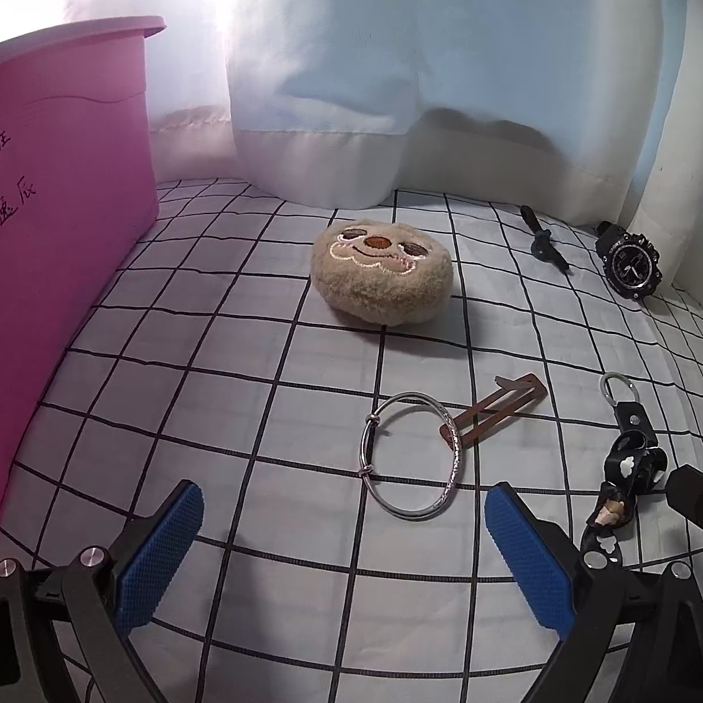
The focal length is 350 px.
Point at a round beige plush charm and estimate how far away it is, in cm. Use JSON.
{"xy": [384, 274], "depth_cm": 15.4}
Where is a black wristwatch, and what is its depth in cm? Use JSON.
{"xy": [630, 258], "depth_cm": 20.6}
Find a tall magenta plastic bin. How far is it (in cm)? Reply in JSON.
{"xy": [74, 190], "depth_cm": 13.5}
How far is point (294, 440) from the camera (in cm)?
14.7
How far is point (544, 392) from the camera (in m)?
0.165
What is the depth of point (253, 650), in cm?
9.6
